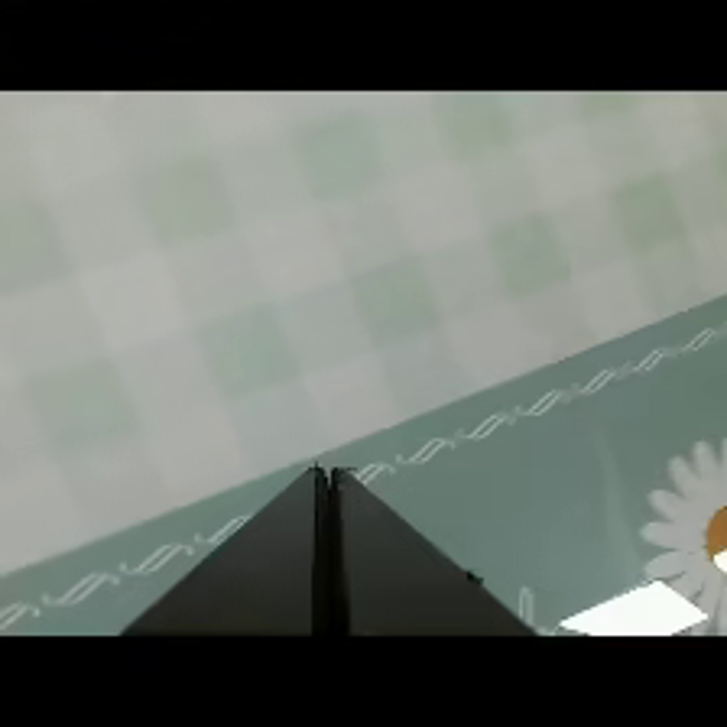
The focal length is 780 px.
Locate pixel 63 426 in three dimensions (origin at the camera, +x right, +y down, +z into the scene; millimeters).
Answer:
(-120, 22, 339)

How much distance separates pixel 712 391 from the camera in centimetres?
43.3

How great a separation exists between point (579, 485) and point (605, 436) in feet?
0.098

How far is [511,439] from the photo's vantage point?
15.70 inches

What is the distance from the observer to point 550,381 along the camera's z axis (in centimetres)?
40.6

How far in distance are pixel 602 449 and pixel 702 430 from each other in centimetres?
6.5

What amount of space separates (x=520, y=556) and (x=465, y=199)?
185mm

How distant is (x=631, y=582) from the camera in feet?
1.370

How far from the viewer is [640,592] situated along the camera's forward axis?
1.377 feet

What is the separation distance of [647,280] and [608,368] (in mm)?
54

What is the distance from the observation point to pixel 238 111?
367 mm

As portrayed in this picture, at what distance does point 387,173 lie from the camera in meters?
0.385

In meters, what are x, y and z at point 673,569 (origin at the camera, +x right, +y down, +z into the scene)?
(0.182, 0.106, 0.425)

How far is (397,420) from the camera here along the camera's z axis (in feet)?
1.253

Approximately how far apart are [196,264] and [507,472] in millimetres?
186

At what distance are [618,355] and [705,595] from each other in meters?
0.143

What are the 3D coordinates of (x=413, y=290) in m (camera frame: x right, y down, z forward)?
(0.037, -0.042, 0.386)

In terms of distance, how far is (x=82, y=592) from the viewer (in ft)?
1.118
